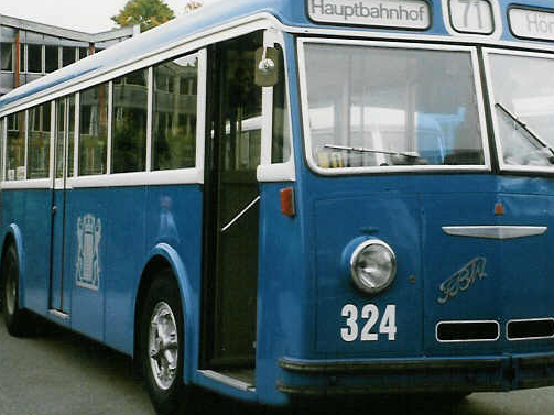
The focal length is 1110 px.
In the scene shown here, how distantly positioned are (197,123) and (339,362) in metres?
2.20

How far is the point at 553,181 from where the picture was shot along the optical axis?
6150 mm

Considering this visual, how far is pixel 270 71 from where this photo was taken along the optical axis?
5946 mm

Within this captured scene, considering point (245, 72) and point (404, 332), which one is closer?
point (404, 332)

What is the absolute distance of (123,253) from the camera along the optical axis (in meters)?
8.37

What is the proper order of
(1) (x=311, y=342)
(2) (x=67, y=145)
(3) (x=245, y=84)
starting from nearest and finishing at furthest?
(1) (x=311, y=342), (3) (x=245, y=84), (2) (x=67, y=145)

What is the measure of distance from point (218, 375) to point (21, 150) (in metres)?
6.27

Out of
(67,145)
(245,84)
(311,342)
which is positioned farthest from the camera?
(67,145)

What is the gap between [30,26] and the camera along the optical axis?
17091 mm

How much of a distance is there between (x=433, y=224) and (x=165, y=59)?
2.75m

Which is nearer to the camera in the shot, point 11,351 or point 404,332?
point 404,332

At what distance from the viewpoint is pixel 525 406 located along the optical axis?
26.3 feet

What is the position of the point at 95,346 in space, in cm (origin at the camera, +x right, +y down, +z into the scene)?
(-185, 141, 1148)

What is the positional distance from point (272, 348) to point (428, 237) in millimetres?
1019

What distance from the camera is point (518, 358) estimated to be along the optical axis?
5864 mm

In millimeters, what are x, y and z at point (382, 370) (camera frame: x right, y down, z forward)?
(539, 829, 5670)

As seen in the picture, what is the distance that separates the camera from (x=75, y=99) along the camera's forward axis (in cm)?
1009

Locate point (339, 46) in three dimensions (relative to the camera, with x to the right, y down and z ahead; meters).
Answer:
(0.34, -0.88, 6.01)

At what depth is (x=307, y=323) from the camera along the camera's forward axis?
5.70 meters

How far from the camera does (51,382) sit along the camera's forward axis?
9.24m

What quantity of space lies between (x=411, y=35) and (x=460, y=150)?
2.26ft

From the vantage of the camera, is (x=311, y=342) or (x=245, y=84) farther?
(x=245, y=84)

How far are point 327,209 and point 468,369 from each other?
3.65ft
